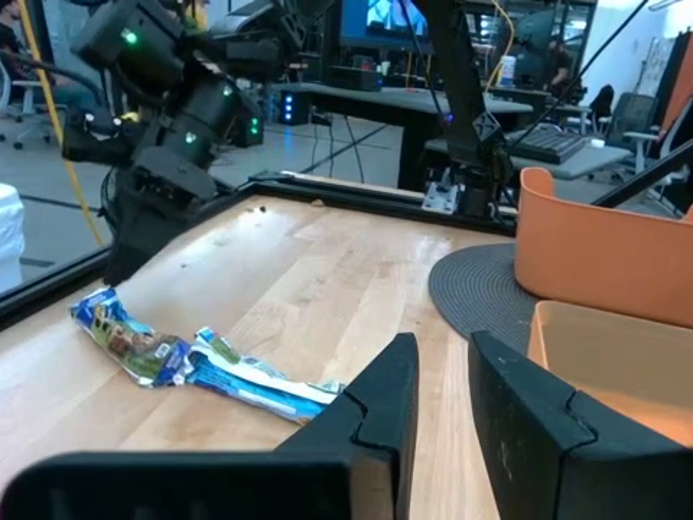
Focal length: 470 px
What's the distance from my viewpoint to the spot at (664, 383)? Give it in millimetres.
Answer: 342
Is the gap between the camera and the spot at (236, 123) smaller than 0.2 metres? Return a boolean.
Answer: false
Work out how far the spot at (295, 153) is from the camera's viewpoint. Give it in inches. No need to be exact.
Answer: 174
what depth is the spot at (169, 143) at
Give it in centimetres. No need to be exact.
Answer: 41
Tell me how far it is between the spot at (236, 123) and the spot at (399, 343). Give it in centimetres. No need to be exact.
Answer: 40
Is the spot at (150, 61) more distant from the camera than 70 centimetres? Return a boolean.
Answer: false
